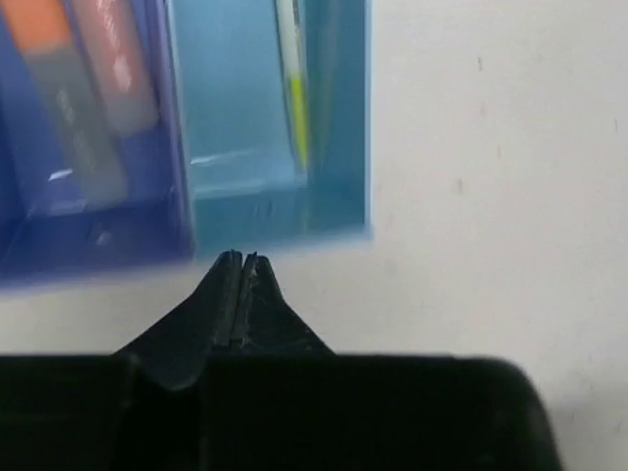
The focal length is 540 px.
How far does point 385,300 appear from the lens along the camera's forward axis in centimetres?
33.6

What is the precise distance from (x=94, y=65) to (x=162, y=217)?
0.076 m

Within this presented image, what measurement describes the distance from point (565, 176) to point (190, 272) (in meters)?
0.236

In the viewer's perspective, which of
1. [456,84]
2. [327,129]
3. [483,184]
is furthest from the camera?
[483,184]

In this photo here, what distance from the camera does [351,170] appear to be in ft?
0.842

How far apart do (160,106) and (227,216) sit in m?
0.065

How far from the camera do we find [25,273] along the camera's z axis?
206 millimetres

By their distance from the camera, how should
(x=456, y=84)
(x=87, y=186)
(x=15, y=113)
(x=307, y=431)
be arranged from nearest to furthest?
(x=307, y=431) → (x=15, y=113) → (x=87, y=186) → (x=456, y=84)

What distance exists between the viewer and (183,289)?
0.958 ft

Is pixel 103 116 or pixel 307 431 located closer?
pixel 307 431

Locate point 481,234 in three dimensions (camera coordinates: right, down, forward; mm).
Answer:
(102, -1, 342)

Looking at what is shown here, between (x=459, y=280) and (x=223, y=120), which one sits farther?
(x=459, y=280)

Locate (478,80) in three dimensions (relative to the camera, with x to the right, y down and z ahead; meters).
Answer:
(0.091, -0.087, 0.304)

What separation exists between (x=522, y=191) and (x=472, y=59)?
9.1cm

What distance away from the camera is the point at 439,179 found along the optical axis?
0.318 m

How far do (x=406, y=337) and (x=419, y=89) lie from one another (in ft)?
0.505

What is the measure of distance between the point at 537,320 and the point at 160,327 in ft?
1.126

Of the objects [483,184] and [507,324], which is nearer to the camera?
[483,184]

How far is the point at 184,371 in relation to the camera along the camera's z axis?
7.0 cm

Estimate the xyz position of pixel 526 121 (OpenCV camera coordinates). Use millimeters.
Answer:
(124, -67, 323)

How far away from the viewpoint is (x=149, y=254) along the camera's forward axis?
0.226 metres

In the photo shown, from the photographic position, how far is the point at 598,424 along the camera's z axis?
1.444 ft

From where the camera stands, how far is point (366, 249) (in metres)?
0.319
